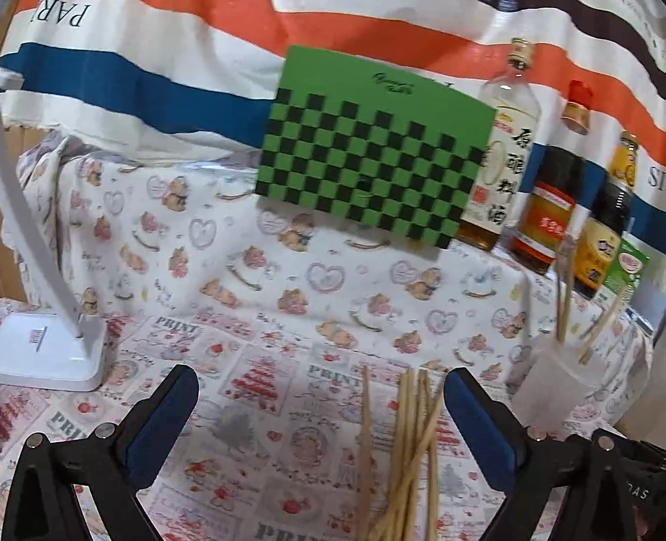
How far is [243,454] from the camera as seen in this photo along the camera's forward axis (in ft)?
0.544

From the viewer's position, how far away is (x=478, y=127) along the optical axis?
0.193 m

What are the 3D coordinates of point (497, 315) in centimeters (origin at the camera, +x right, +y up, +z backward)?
(18.1, -4.7, -28.5)

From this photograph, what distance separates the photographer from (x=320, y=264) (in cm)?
27.2

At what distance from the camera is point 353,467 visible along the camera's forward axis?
0.180 metres

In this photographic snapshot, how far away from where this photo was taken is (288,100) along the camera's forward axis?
19.7 centimetres

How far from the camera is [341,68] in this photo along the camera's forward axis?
0.601 ft

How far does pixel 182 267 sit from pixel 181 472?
20.1cm

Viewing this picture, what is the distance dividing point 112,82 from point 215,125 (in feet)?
0.438

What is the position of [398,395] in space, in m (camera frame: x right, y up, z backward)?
(0.065, -0.121, -0.266)

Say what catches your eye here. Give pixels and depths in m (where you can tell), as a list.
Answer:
- green checkered box (373, 150): 0.210 m
- white desk lamp (44, 352)

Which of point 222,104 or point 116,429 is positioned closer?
point 116,429

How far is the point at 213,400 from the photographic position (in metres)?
0.200

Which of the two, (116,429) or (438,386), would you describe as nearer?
(116,429)

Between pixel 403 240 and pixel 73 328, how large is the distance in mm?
292

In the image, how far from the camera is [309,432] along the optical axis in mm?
201

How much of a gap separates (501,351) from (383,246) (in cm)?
20.1

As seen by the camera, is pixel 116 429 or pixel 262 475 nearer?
pixel 116 429
